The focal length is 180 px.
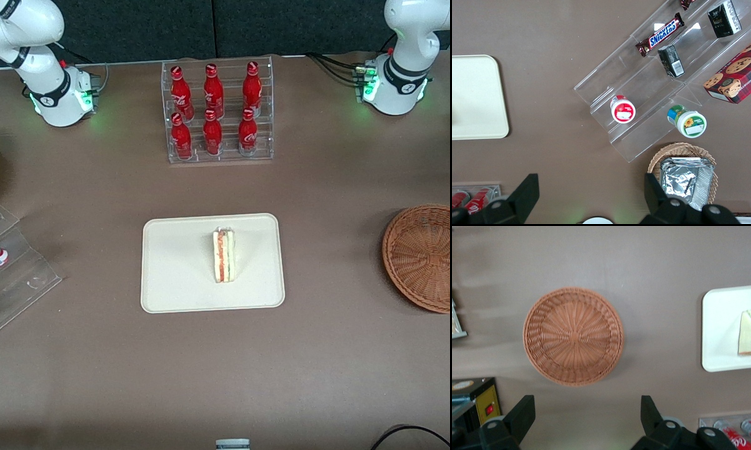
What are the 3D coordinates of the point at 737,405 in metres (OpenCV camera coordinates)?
(0.468, 0.228, 0.627)

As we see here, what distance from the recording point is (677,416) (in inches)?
24.93

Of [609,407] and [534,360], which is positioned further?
[609,407]

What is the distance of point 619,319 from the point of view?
514mm

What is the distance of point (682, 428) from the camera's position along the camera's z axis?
107 mm

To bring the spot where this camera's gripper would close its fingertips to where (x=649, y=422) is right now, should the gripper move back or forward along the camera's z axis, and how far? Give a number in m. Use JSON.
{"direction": "back", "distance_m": 0.044}

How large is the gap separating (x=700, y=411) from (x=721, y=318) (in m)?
0.325

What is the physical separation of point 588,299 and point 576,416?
404mm

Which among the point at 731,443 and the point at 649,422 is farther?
the point at 649,422

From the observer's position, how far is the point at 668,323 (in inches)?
22.51

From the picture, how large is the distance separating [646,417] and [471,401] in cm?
54.6

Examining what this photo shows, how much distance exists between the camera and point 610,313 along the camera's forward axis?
0.516 metres

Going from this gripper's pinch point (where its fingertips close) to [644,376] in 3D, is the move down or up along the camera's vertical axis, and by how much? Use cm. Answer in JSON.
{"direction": "down", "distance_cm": 7.0}

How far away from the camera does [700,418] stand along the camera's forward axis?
2.082ft

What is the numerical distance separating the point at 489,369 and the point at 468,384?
0.223 ft

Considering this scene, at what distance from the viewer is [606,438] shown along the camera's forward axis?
647 millimetres

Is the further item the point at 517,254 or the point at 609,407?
the point at 609,407

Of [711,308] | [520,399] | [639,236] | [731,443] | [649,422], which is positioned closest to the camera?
[731,443]

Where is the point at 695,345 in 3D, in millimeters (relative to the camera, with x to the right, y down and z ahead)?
(301, 16, 586)

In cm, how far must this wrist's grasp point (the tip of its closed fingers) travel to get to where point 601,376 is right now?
38.5

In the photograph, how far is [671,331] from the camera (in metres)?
0.576

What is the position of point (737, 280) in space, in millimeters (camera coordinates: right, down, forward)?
(411, -183, 549)

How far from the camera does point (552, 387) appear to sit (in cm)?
60.9

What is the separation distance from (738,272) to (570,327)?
53.5cm

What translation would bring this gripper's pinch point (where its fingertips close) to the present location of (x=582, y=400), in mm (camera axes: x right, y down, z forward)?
(-57, 154, 456)

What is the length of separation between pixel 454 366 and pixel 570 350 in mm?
390

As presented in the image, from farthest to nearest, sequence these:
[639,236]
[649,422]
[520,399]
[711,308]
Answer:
[520,399]
[711,308]
[639,236]
[649,422]
